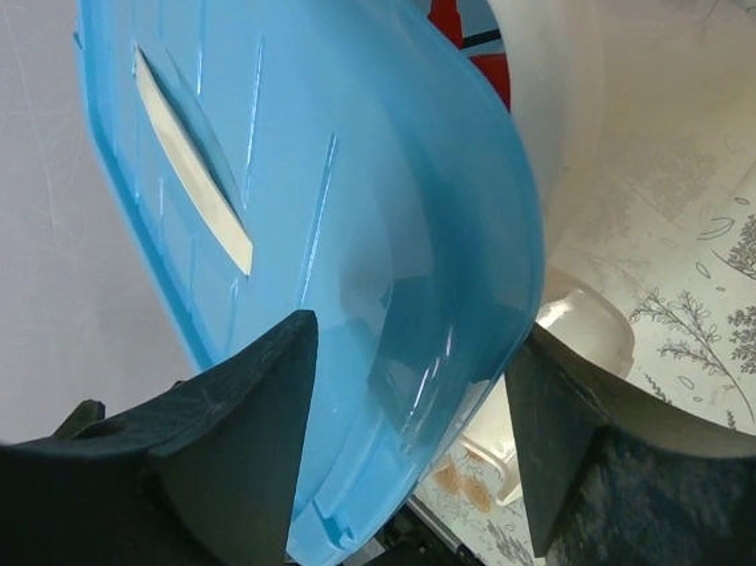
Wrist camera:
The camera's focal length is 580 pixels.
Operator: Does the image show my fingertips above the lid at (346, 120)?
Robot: No
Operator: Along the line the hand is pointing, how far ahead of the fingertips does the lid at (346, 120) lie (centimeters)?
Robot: 2.5 centimeters
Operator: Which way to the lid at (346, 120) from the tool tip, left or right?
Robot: Left
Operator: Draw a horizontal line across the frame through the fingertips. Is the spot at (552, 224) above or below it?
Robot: Above
